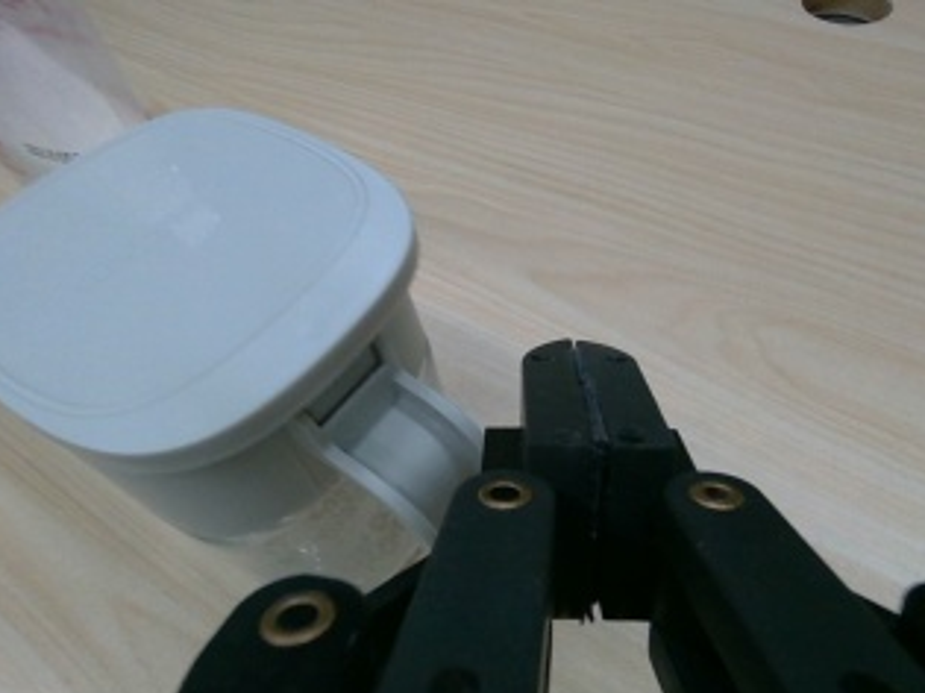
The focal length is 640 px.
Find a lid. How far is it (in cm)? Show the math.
Location: (154, 300)
Edges: (32, 421), (314, 138)
Apparent size = √((314 − 32)² + (421 − 138)²) = 400 px
Real size ≈ 7.4 cm
Distance = focal length × real size / apparent size = 640 × 7.4 / 400 = 11.8 cm
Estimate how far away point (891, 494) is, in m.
0.198
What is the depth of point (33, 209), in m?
0.128
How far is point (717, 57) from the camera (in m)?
0.349
